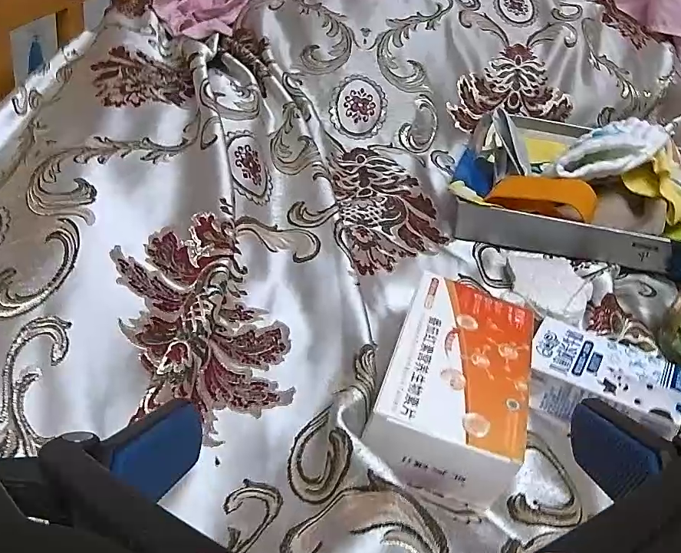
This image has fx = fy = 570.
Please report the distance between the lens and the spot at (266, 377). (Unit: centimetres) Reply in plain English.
Relative to the camera, the spot at (266, 377) sits at a depth of 31.7 cm.
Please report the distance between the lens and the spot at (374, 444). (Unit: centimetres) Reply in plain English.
Relative to the camera, the spot at (374, 444) sits at a depth of 26.5 cm.
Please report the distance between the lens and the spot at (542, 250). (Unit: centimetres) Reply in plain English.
Relative to the camera, the spot at (542, 250) sits at a depth of 47.4 cm.
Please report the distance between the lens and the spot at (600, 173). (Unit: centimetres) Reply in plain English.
Relative to the camera, the spot at (600, 173) sits at a depth of 48.2 cm.
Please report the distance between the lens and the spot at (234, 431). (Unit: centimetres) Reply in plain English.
Relative to the camera, the spot at (234, 431) sits at a depth of 28.6 cm.
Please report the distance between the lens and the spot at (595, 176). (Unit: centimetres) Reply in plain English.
Relative to the camera, the spot at (595, 176) sits at a depth of 48.4 cm.
